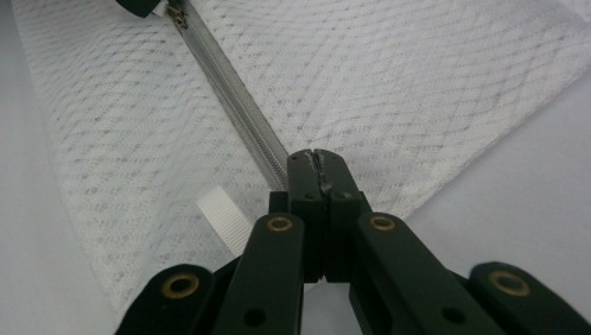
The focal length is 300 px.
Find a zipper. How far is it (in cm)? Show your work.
Location: (233, 95)
Edges: (219, 99), (243, 85)
Apparent size = √((243 - 219)² + (99 - 85)²) = 28 px
True size ≈ 1.3 cm
Depth = focal length × true size / apparent size = 300 × 1.3 / 28 = 13.9 cm
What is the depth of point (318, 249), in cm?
7.5
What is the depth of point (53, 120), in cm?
14.4
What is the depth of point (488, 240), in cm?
9.8
